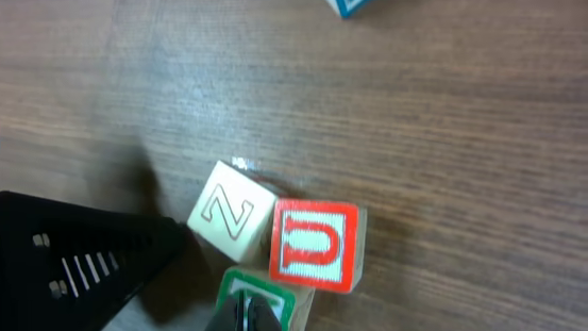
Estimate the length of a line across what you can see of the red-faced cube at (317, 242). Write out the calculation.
Actual size ≈ 2.9 cm
Endpoints: (314, 286), (321, 202)
Size in pixels = √((321 − 314)² + (286 − 202)²) = 84 px
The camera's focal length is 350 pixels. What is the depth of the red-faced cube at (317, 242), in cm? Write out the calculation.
Distance from the camera = focal length × actual size ÷ size in pixels = 350 × 2.9 ÷ 84 = 12.1 cm
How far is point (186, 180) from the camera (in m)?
0.179
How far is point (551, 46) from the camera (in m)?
0.119
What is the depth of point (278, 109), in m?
0.160
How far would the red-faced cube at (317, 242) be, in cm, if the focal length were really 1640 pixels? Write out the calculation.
Distance from the camera = focal length × actual size ÷ size in pixels = 1640 × 2.9 ÷ 84 = 56.6 cm
